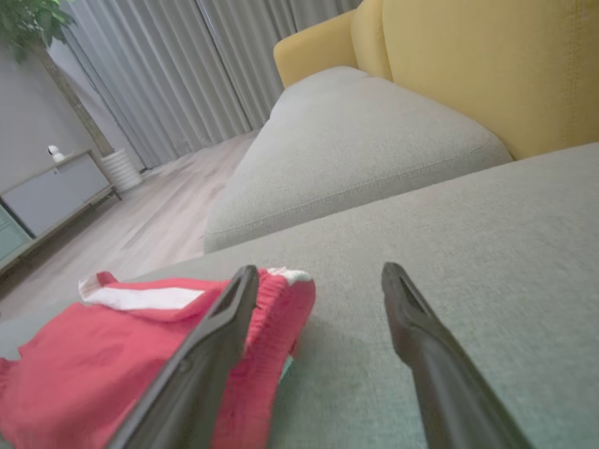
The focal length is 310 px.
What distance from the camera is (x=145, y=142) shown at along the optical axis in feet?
12.42

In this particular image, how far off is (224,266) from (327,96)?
964mm

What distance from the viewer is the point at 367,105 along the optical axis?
0.79 metres

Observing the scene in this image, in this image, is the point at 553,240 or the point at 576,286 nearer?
the point at 576,286

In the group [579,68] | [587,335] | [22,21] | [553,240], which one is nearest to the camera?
[587,335]

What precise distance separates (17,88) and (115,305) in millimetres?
3355

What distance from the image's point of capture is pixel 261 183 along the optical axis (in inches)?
23.34

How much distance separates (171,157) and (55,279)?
2395 millimetres

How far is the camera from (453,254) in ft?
0.70

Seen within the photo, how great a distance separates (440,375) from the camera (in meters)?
0.06

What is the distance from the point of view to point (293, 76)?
257.7 cm

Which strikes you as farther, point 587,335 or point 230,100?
point 230,100

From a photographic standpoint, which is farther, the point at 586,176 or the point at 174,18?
the point at 174,18

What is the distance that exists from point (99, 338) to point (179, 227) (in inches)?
60.66

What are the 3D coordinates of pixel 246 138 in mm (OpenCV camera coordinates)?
(-545, -887, 3316)

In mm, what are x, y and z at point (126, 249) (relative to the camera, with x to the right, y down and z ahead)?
(-935, 136, 1705)

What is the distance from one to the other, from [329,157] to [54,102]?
340.1 centimetres

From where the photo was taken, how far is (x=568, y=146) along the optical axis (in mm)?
403

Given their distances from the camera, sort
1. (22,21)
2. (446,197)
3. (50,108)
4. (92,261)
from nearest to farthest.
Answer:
(446,197), (92,261), (22,21), (50,108)

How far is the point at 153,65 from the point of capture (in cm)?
338.7

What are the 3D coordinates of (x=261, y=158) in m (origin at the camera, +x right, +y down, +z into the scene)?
(-0.087, -0.149, 0.724)

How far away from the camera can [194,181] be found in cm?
249.7

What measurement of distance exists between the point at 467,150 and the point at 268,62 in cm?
329.6
